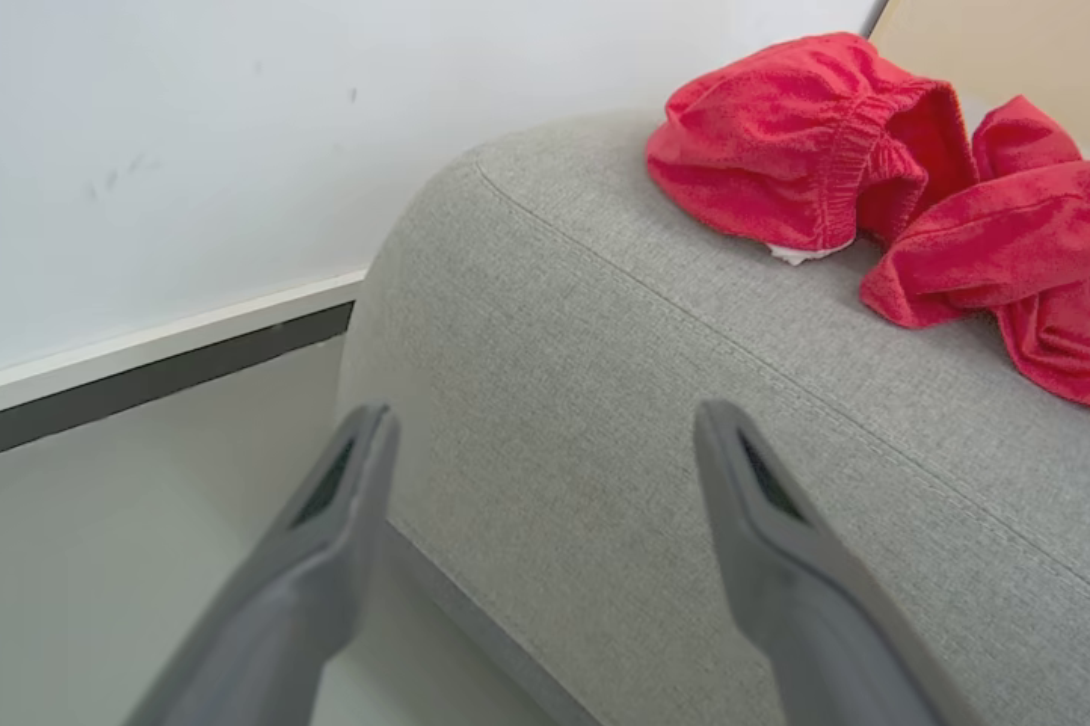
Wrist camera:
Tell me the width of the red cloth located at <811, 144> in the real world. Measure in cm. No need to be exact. 10 centimetres
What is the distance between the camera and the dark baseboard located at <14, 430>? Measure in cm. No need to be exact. 53 centimetres
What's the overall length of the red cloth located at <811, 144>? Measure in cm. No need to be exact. 14 centimetres
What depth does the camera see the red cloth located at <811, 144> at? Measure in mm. 315 millimetres
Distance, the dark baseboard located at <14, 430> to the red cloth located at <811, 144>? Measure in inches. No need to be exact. 22 inches
